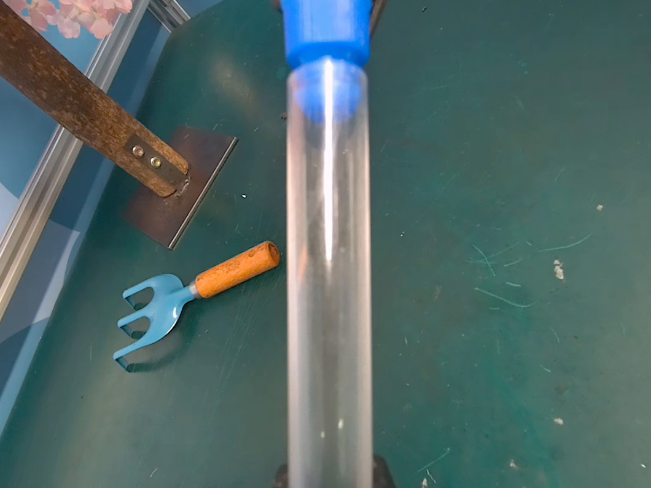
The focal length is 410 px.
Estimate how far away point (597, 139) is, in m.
0.26
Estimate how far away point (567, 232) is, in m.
0.24
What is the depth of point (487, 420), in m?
0.22
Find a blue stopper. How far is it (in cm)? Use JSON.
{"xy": [314, 26], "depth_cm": 6.6}
